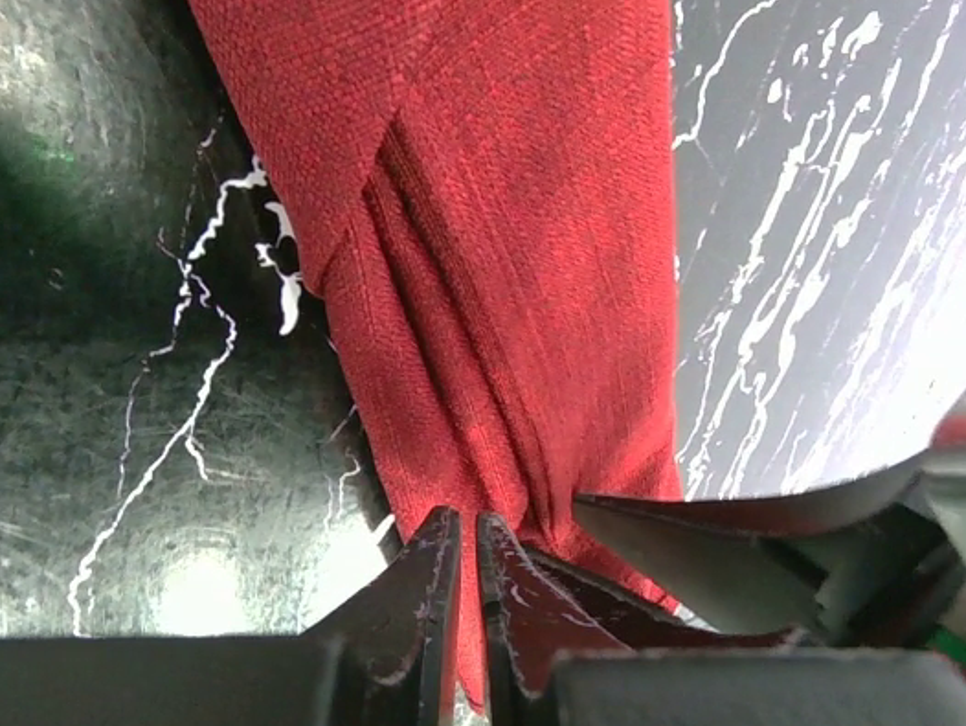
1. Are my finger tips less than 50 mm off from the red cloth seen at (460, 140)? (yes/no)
no
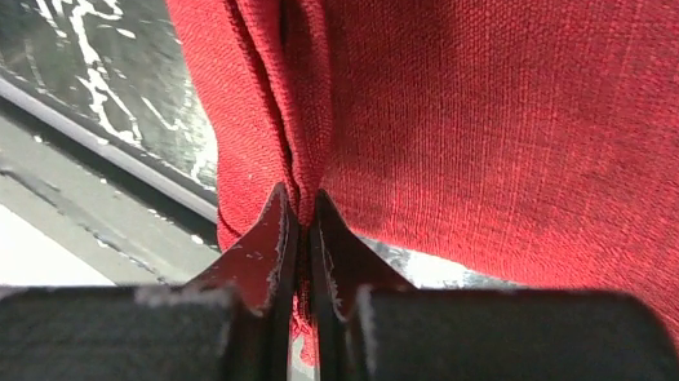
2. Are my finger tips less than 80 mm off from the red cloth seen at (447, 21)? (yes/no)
yes
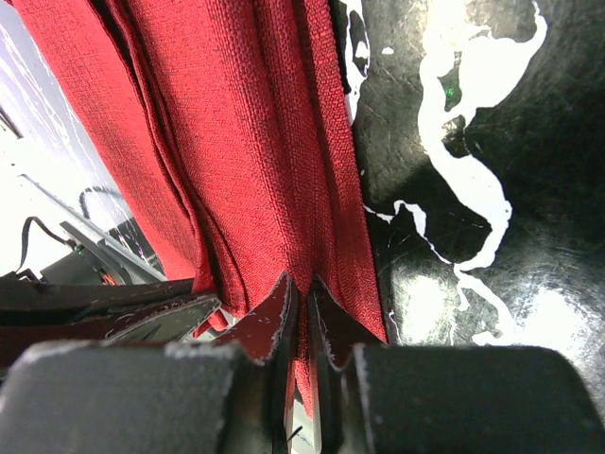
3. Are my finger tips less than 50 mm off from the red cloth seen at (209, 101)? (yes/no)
no
